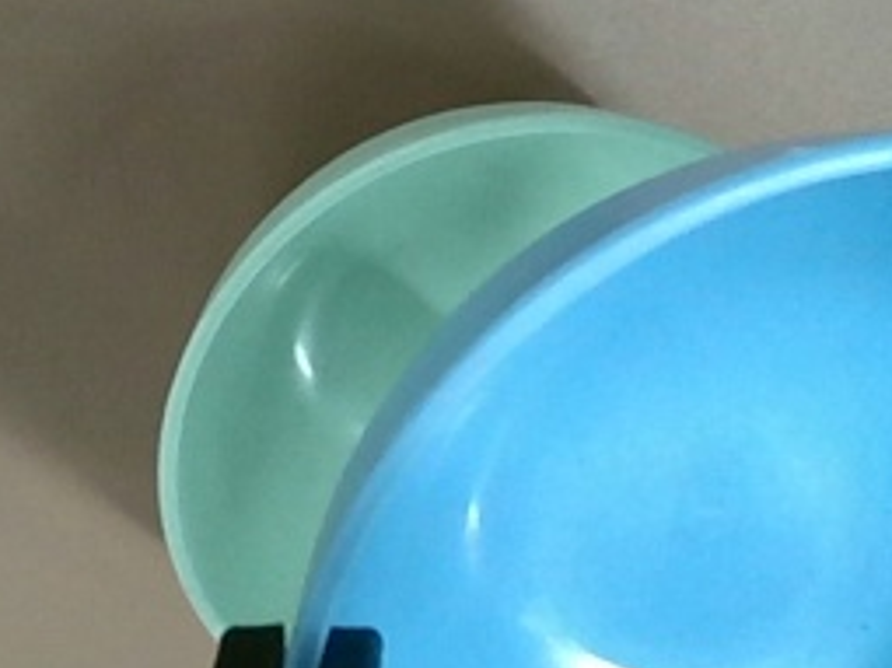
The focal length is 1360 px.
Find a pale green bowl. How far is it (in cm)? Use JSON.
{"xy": [309, 393], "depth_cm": 27.8}
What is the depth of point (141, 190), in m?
0.276
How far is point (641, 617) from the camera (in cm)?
18.9
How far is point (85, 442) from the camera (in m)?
0.294
